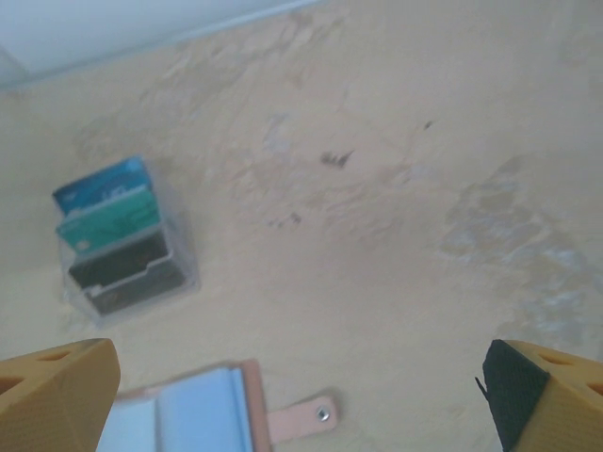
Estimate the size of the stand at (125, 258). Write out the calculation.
Real span ≈ 13.1 cm
Opposite edges: (93, 174), (144, 305)
Span in the image = √((144 - 93)² + (305 - 174)²) = 141 px
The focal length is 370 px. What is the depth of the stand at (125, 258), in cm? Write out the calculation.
Distance from the camera = focal length × real span / span in the image = 370 × 13.1 / 141 = 34.4 cm
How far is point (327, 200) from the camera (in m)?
0.361
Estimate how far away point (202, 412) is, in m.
0.286
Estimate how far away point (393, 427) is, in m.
0.262
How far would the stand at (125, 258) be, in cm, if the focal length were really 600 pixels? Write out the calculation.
Distance from the camera = focal length × real span / span in the image = 600 × 13.1 / 141 = 55.7 cm
